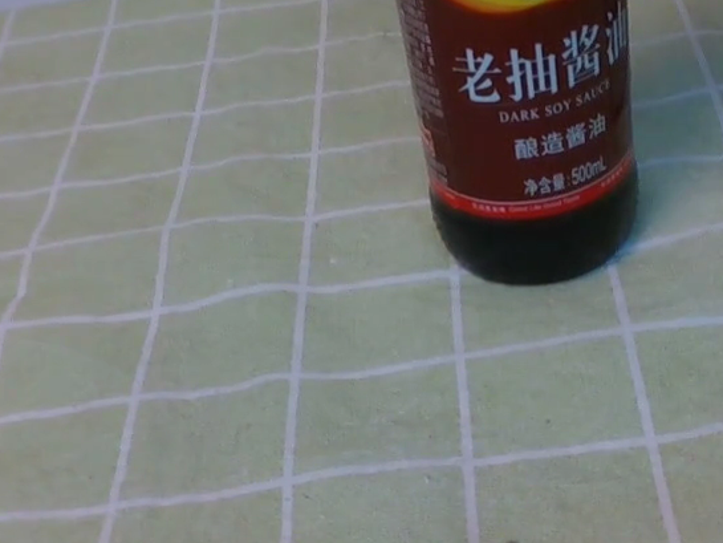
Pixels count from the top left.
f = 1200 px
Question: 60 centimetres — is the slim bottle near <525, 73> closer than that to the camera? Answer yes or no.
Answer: Yes

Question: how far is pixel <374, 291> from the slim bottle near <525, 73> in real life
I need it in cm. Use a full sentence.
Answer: The straight-line distance between the slim bottle near <525, 73> and pixel <374, 291> is 9.2 centimetres.

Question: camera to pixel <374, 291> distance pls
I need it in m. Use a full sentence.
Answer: From the viewpoint of this photo, pixel <374, 291> is 0.369 metres away.

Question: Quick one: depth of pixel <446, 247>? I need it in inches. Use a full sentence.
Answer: The range from the camera to pixel <446, 247> is 14.8 inches.

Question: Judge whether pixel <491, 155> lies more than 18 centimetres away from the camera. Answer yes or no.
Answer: Yes

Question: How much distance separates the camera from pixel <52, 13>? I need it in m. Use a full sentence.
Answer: From where the picture was taken, pixel <52, 13> is about 0.560 metres away.

